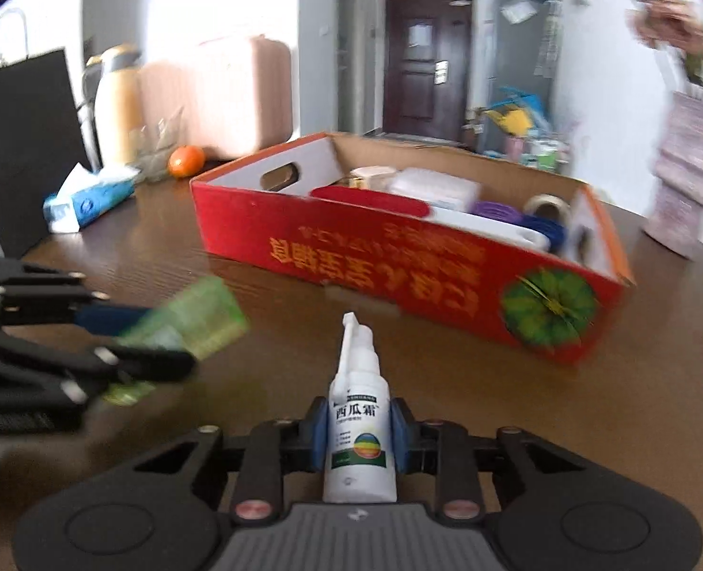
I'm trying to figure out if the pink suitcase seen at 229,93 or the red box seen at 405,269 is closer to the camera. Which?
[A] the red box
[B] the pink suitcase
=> A
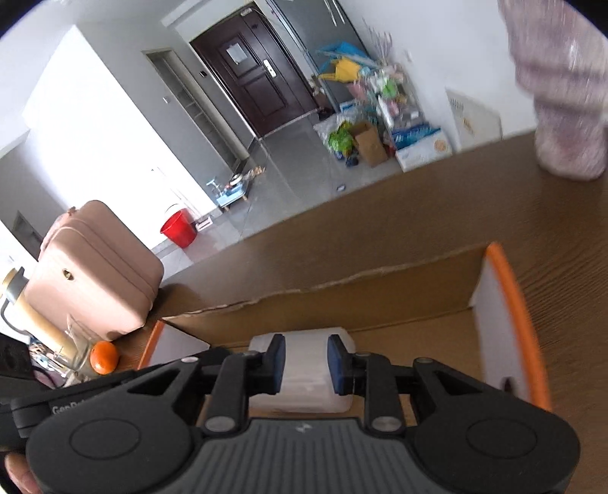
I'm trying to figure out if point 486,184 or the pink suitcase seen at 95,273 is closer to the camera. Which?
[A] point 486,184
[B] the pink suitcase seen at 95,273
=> A
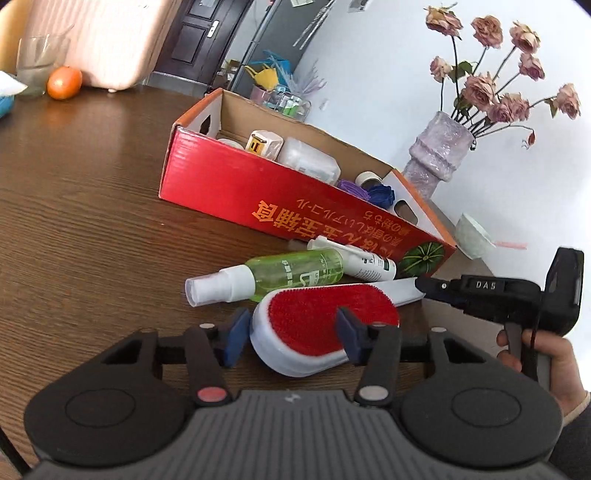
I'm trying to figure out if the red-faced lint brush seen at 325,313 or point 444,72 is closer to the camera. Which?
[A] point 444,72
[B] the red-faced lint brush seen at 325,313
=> B
